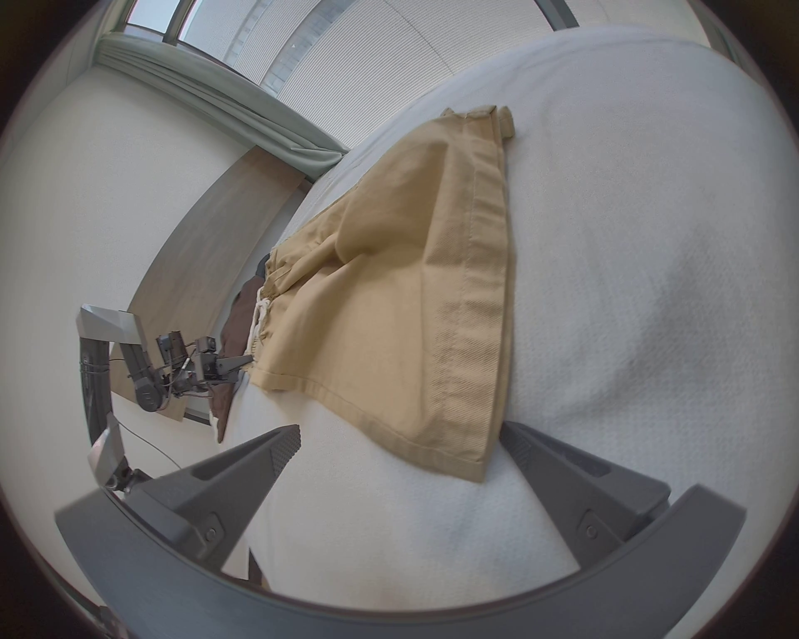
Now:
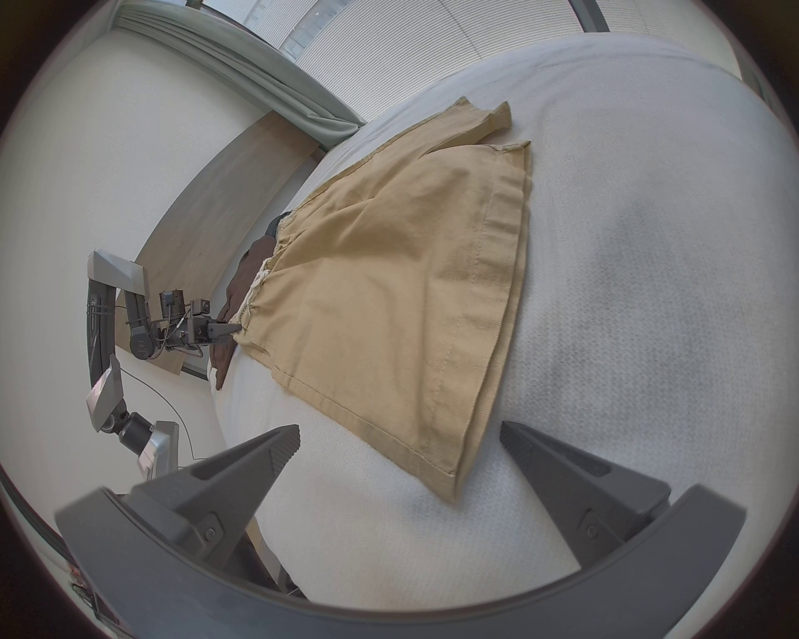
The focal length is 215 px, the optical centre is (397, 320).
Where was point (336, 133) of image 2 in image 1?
[321, 163]
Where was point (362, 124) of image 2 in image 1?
[346, 151]
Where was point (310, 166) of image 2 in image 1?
[298, 197]
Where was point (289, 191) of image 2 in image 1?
[279, 224]
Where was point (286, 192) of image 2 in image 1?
[276, 226]
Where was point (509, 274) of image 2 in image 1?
moved
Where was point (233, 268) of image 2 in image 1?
[228, 308]
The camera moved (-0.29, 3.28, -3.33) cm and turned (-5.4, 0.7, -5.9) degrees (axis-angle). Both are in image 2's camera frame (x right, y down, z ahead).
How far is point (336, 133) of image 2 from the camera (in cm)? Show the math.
Same point in image 1: (321, 163)
Lens distortion: too large to triangulate
Depth by eye ≈ 94.0 cm
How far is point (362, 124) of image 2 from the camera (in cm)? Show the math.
Same point in image 1: (346, 151)
Lens distortion: too large to triangulate
Depth by eye ≈ 93.7 cm
